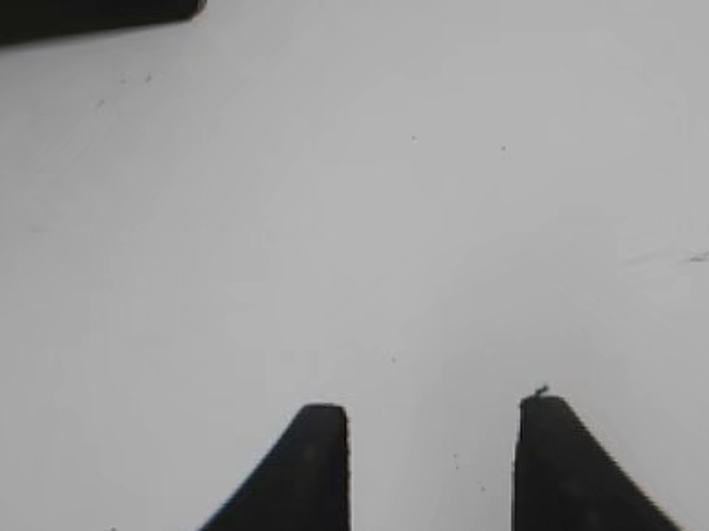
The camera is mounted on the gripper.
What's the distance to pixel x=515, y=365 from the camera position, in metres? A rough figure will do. 0.36
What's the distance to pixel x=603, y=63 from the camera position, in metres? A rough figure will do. 0.45
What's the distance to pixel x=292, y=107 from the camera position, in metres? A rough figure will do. 0.45
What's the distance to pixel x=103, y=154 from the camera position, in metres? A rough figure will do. 0.44
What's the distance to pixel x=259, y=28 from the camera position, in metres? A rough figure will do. 0.48
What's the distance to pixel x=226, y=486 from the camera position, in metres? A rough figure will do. 0.34
